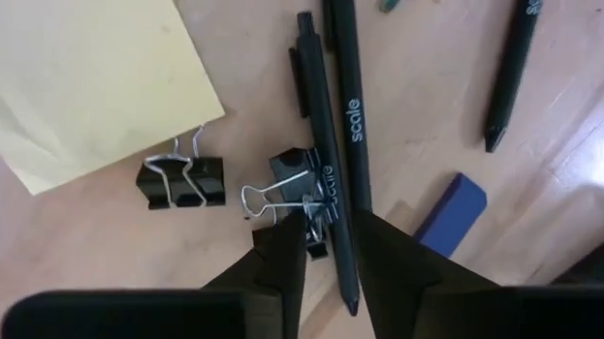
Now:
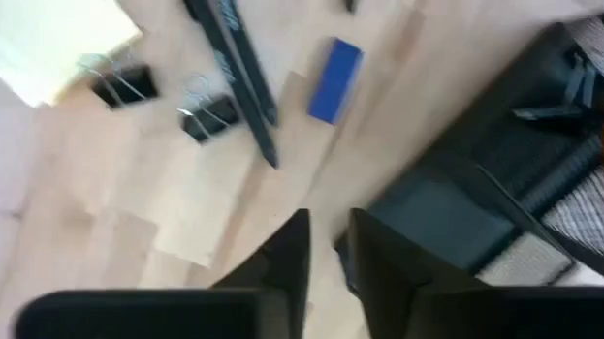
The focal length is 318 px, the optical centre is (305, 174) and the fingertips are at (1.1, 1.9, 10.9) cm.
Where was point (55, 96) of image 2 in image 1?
[73, 175]
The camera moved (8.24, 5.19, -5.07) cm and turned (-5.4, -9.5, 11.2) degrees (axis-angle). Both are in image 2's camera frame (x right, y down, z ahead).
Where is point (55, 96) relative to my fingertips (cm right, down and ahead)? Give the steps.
Match in image 1: (73, 175)
Lens distortion: small
With the camera's turn undone = (73, 175) rotated by (5.4, 9.5, -11.2) degrees = (147, 182)
Disparity in x = 147 - 55 = 92 px
Pixels from centre = 147 - 305 = -158 px
Depth = (focal length · move right - pixels from centre · move ahead) / disparity = (318 · 8.24 - (-158) · (-5.07)) / 92 = (2620.32 - 801.06) / 92 = 1819.26 / 92 = 19.8 cm
Right of the camera ≈ -15.8 cm
Down from the camera ≈ -4.9 cm
Offset = (right, down, depth) - fingertips = (-15.8, -4.9, 19.8) - (1.1, 1.9, 10.9) = (-16.9, -6.8, 8.9) cm
Between the fingers? no
